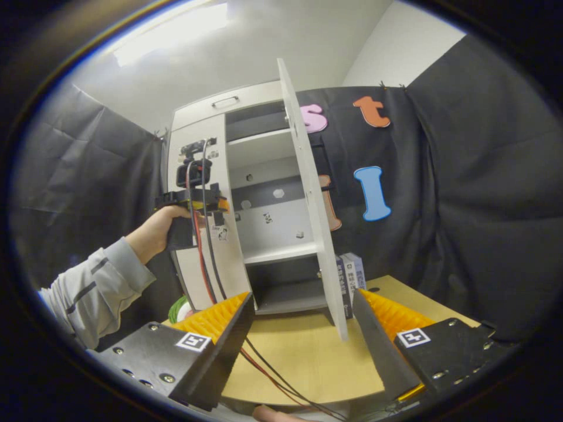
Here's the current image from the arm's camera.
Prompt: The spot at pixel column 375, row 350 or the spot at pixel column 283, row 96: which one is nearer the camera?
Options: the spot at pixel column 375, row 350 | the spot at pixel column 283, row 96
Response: the spot at pixel column 375, row 350

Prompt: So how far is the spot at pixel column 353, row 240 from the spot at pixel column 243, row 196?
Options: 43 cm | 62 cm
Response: 62 cm

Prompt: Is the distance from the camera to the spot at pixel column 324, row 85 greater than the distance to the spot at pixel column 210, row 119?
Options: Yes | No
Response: Yes

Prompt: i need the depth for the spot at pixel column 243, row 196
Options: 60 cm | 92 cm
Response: 92 cm

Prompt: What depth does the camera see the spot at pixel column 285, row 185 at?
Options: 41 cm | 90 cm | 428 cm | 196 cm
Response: 90 cm

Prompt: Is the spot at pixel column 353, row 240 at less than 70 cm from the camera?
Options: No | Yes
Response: No

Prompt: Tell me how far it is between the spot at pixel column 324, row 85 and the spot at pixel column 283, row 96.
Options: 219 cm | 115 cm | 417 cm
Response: 219 cm

